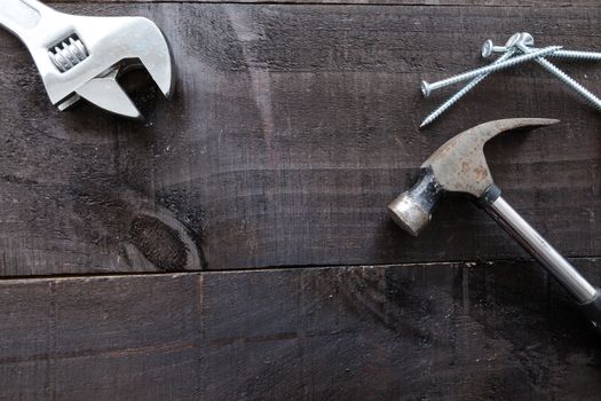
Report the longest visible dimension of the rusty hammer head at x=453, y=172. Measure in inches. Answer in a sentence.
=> A ruler laid along the rusty hammer head at x=453, y=172 would read about 4.6 inches.
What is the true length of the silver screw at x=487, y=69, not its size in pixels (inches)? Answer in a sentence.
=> The overall length of the silver screw at x=487, y=69 works out to 3.8 inches.
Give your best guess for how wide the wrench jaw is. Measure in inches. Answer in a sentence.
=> The width across the wrench jaw works out to 2.3 inches.
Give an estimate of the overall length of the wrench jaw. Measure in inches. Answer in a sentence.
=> At its longest, the wrench jaw measures roughly 3.3 inches.
